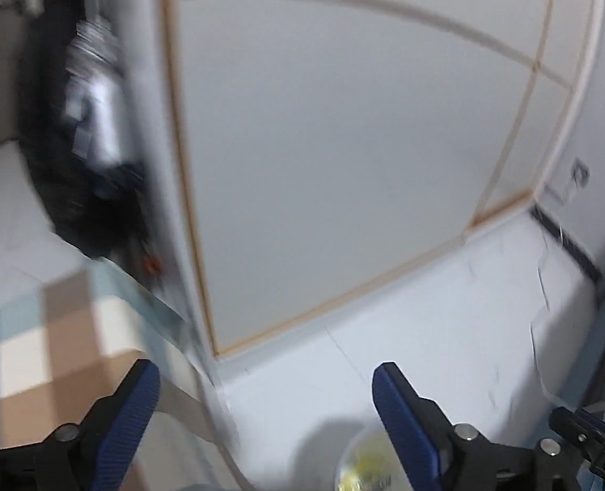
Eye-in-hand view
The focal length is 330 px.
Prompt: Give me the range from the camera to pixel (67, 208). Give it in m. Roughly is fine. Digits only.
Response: 0.36

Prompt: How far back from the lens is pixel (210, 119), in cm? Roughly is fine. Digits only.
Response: 27

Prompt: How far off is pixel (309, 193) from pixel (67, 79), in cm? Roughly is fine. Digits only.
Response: 34

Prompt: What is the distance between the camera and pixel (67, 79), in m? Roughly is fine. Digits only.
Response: 0.28

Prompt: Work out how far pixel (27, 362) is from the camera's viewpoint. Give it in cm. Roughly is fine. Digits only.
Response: 21

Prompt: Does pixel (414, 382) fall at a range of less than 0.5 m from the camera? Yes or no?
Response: No

